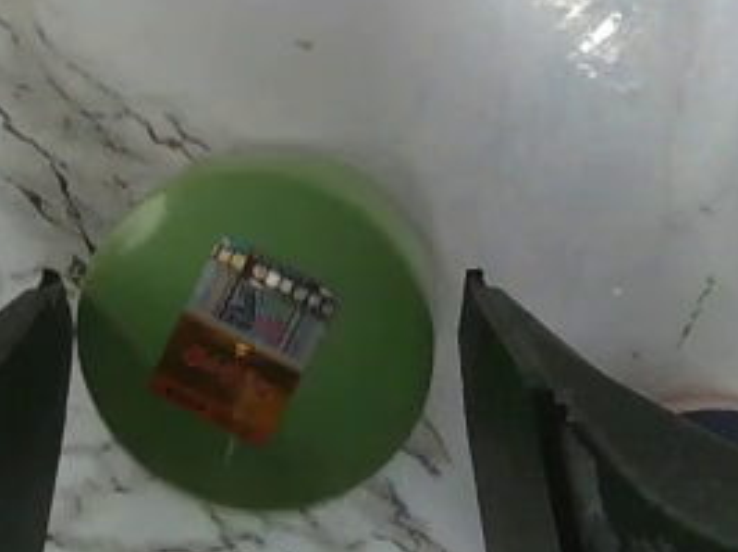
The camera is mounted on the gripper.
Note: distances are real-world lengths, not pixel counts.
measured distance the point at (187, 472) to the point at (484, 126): 6.6 centimetres
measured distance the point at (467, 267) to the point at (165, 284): 5.0 centimetres
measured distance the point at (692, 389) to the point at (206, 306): 8.5 centimetres
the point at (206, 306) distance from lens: 14.5 centimetres
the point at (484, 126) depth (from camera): 16.2 centimetres
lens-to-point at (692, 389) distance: 18.3 centimetres
